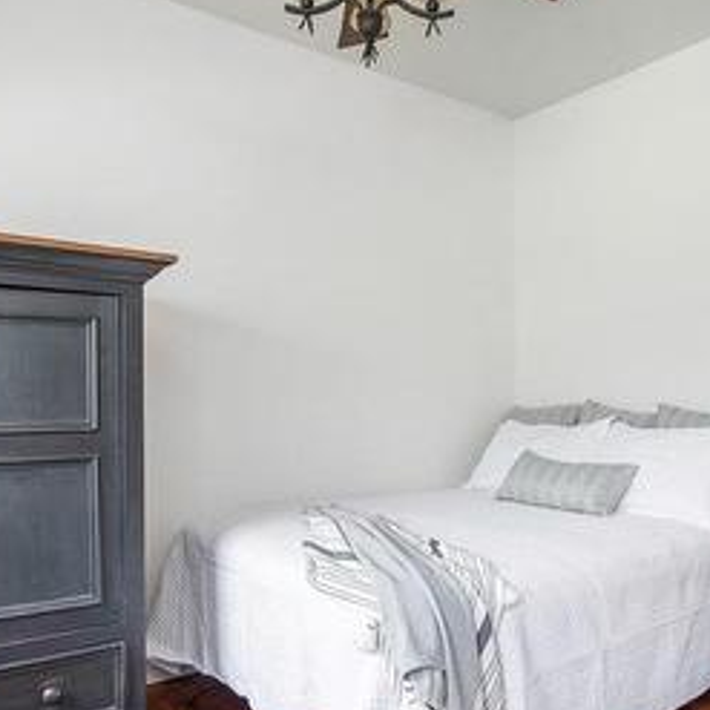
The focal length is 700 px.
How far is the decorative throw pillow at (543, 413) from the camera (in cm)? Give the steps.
Endpoints: (504, 417), (582, 413)
Real size ≈ 39.1 cm
Apparent size = √((582 − 504)² + (417 − 413)²) = 78 px
Distance = focal length × real size ÷ apparent size = 700 × 39.1 ÷ 78 = 350.9 cm
